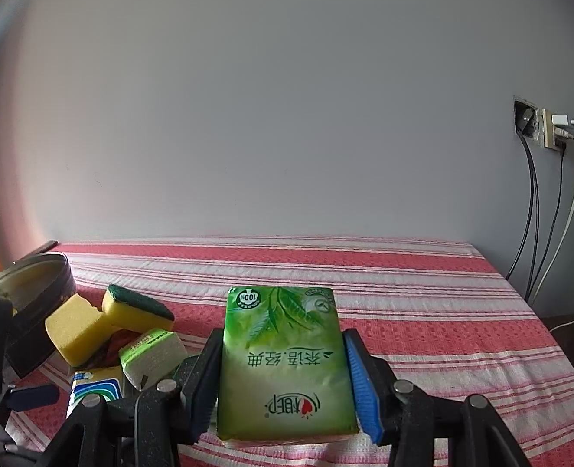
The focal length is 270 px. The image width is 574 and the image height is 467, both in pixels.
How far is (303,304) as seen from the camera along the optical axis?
0.094m

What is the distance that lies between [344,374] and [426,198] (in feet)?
1.247

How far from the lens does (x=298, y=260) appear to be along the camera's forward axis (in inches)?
13.87

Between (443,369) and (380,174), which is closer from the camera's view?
(443,369)

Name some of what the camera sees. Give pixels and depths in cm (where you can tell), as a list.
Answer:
- green tissue pack [285,357]: 7.8 cm
- striped cloth [410,314]: 22.8 cm
- wall socket [558,129]

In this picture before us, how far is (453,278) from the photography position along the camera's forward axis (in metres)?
0.279

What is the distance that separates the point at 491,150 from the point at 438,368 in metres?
0.374

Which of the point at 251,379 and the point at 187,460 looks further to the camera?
the point at 187,460

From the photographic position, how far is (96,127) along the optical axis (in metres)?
0.413

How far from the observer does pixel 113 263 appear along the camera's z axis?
1.257 ft

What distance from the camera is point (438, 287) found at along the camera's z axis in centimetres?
26.5

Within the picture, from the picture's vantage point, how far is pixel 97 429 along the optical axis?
0.038 metres

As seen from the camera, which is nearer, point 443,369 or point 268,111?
point 443,369

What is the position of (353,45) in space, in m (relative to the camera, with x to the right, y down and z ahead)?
(0.098, -0.284, 0.315)

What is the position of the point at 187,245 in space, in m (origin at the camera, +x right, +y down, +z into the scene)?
(-0.171, 0.019, 0.431)

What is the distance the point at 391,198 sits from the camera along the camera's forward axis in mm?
390

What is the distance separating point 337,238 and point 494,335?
27.7 centimetres

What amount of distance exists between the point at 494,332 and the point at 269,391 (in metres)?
0.236
